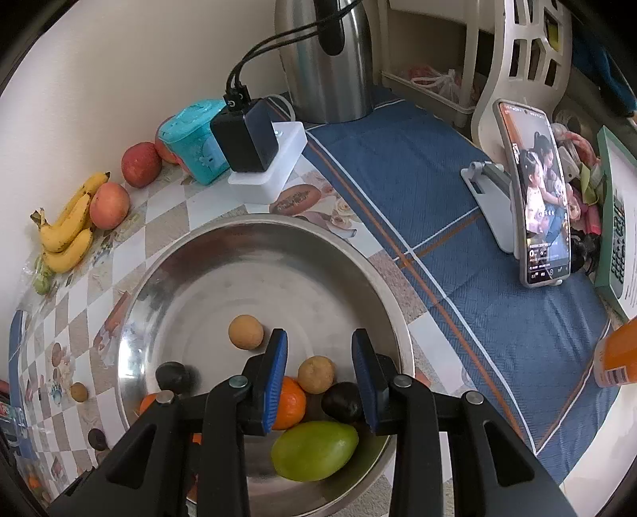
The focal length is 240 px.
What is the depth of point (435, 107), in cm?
31.6
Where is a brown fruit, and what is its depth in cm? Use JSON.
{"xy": [317, 372], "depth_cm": 13.9}
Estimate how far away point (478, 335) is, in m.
0.152
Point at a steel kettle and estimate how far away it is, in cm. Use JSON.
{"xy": [328, 68], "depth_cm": 23.1}
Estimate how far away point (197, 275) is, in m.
0.202
